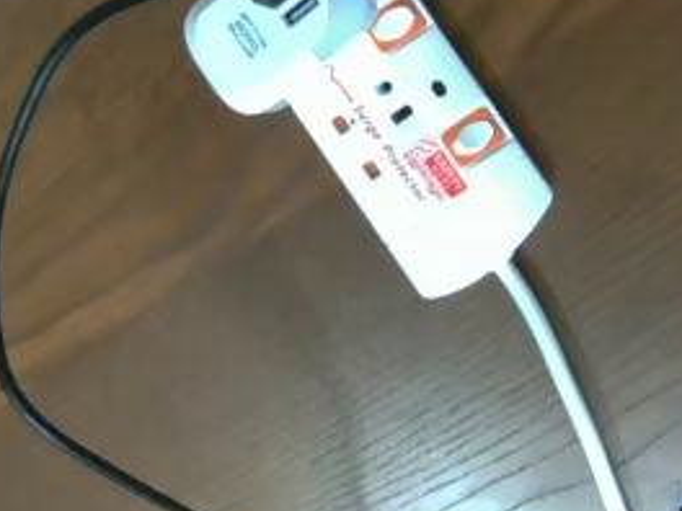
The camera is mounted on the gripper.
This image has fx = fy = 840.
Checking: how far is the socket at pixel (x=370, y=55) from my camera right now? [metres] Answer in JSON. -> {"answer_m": 0.337}
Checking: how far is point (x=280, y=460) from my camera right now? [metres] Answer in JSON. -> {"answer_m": 0.401}
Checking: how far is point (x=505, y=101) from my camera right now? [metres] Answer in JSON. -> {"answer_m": 0.355}
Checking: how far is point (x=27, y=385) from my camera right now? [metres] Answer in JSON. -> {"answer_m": 0.422}
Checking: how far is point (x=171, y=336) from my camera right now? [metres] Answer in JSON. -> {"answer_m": 0.401}
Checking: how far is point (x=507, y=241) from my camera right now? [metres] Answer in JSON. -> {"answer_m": 0.338}
